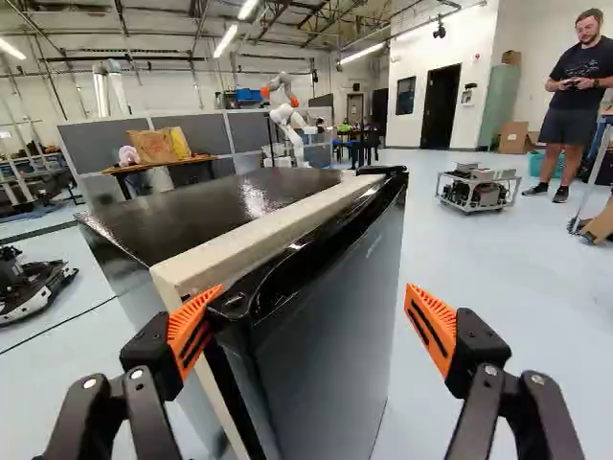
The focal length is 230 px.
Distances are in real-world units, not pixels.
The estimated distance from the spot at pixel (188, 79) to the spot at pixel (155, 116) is four hundred seventy-nine centimetres.
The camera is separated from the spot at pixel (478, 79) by five hundred forty-five centimetres.
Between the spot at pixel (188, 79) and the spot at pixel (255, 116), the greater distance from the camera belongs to the spot at pixel (188, 79).
